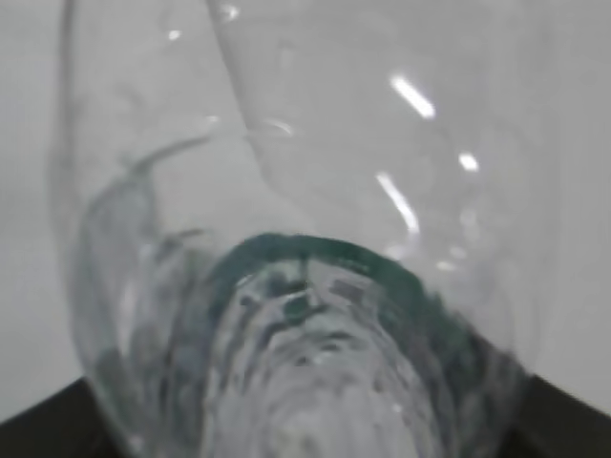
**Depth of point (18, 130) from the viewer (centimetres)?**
30.3 centimetres

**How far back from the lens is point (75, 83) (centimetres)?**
33.6 centimetres

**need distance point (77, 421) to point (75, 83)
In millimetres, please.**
323 millimetres

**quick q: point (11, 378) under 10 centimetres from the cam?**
no

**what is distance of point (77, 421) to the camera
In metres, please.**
0.067 metres

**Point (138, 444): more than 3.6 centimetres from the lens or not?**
yes

